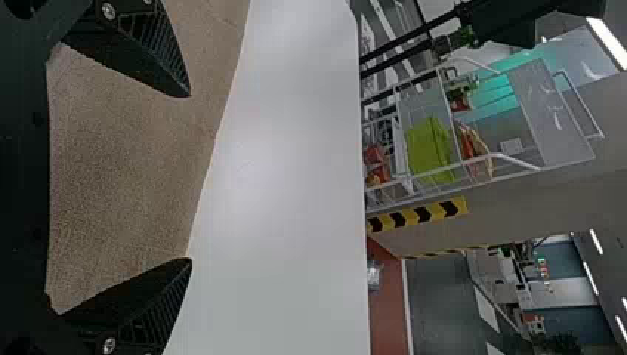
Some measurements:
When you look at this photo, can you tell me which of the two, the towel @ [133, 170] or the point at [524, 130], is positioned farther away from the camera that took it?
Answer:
The point at [524, 130] lies farther out.
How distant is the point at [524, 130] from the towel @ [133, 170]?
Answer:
My estimate is 2.48 metres.
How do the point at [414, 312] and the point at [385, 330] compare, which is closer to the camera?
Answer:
The point at [385, 330] is in front.
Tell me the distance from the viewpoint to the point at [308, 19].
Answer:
Estimated at 0.76 metres.
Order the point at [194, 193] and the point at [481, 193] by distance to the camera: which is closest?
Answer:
The point at [194, 193] is nearer the lens.
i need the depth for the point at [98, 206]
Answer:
Maybe 0.26 metres.
